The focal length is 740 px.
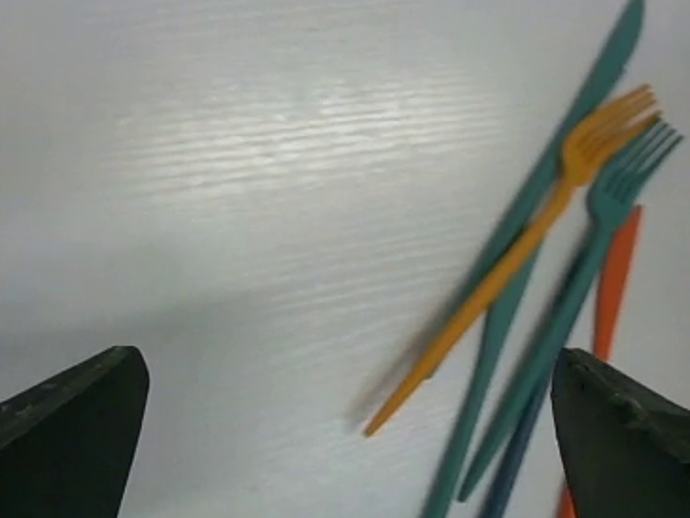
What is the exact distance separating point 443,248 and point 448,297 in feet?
0.06

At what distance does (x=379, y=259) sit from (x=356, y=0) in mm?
93

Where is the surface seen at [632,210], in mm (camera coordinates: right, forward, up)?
(124, 315, 21)

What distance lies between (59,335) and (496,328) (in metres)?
0.16

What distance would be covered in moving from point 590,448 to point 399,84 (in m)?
0.18

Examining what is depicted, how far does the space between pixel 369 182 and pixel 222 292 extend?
0.219ft

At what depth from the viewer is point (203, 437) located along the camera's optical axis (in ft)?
0.85

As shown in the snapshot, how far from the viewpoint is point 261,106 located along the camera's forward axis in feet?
0.84

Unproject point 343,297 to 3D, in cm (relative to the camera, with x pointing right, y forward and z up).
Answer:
(-0.1, 27.3, -1.4)

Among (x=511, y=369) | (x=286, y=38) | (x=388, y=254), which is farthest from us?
(x=511, y=369)

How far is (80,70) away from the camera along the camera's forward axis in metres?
0.24

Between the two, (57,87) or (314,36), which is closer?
(57,87)

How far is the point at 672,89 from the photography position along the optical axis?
31.7cm

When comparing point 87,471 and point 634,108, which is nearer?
point 87,471

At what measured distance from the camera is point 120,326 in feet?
0.81

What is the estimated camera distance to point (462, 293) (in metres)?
0.29

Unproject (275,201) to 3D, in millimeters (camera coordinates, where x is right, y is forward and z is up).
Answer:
(-24, 261, 20)

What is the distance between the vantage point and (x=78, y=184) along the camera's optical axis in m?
0.24

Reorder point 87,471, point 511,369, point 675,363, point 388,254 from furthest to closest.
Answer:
1. point 675,363
2. point 511,369
3. point 388,254
4. point 87,471

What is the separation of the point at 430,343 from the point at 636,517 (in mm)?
186

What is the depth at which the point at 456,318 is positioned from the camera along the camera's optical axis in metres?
0.28

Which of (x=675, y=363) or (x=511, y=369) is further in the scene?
(x=675, y=363)

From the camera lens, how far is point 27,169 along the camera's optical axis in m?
0.23
